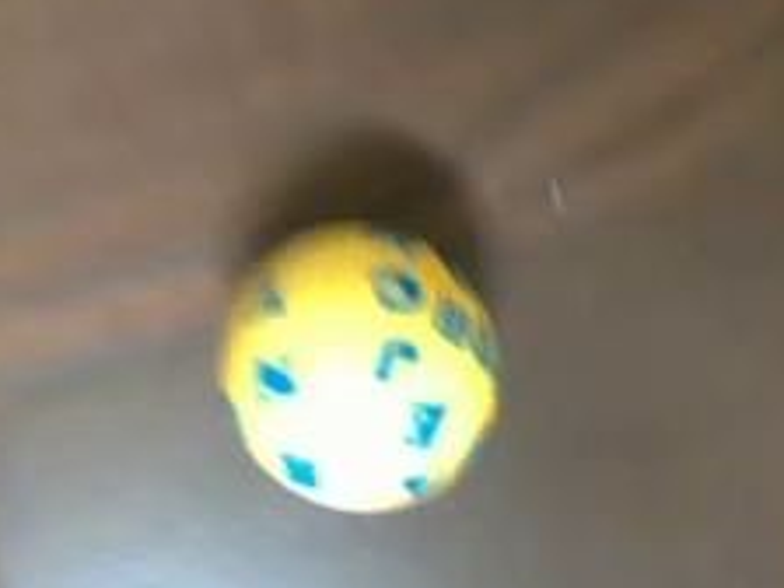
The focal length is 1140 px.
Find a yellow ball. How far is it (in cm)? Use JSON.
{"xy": [355, 351], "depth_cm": 24.8}
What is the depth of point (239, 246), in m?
0.314
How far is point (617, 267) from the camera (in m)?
0.309
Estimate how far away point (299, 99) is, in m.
0.316
